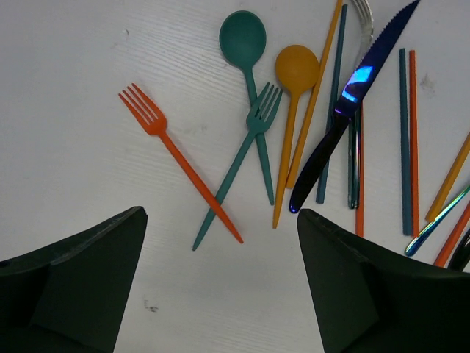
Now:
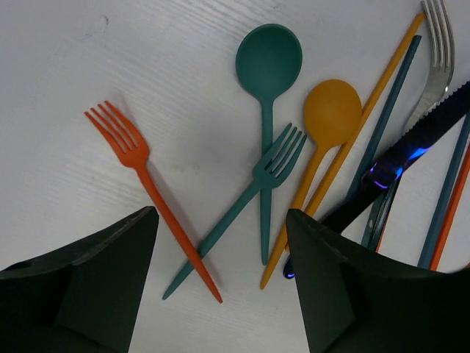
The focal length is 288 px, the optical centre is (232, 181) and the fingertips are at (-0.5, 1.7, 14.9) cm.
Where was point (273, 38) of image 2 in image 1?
[241, 20]
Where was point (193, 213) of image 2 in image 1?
[208, 166]
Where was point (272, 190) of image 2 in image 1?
[265, 135]
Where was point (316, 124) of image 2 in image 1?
[287, 77]
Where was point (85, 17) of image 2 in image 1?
[112, 32]
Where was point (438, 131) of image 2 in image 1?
[381, 53]
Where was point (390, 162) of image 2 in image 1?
[349, 94]
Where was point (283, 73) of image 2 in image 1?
[254, 45]
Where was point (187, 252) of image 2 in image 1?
[208, 200]
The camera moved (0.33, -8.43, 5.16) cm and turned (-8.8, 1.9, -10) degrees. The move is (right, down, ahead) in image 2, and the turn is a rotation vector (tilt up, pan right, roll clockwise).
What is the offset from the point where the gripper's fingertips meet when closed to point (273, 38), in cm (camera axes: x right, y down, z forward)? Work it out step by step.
Same point in image 1: (241, 20)
Lens distortion: small
Corrected for the turn = (241, 20) rotated by (8.8, -1.9, 10) degrees = (267, -40)
Parallax in y = -40 - 38 = -78 px
Pixels from centre = -40 - 181 = -221 px
Depth = (focal length · move down - pixels from centre · move ahead) / parallax = (288 · (-8.43) - (-221) · 5.16) / (-78) = (-2427.84 - (-1140.36)) / (-78) = -1287.48 / (-78) = 16.5 cm
Right of the camera = (x - centre x) · depth / focal length = (273 - 232) · 16.5 / 288 = 2.3 cm
Down from the camera = (y - centre y) · depth / focal length = (38 - 181) · 16.5 / 288 = -8.2 cm
From the fingertips = (right, down, depth) - fingertips = (2.3, -8.2, 16.5) - (-0.5, 1.7, 14.9) = (2.8, -9.9, 1.6) cm
Between the fingers? no
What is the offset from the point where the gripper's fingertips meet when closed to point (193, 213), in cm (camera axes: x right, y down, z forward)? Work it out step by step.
Same point in image 1: (208, 166)
Lens distortion: small
Corrected for the turn = (208, 166) rotated by (8.8, -1.9, 10) degrees = (205, 116)
Parallax in y = 116 - 213 = -97 px
Pixels from centre = 116 - 181 = -65 px
Depth = (focal length · move down - pixels from centre · move ahead) / parallax = (288 · (-8.43) - (-65) · 5.16) / (-97) = (-2427.84 - (-335.4)) / (-97) = -2092.44 / (-97) = 21.6 cm
Right of the camera = (x - centre x) · depth / focal length = (193 - 232) · 21.6 / 288 = -2.9 cm
Down from the camera = (y - centre y) · depth / focal length = (213 - 181) · 21.6 / 288 = 2.4 cm
From the fingertips = (right, down, depth) - fingertips = (-2.9, 2.4, 21.6) - (-0.5, 1.7, 14.9) = (-2.4, 0.7, 6.7) cm
Between the fingers? no
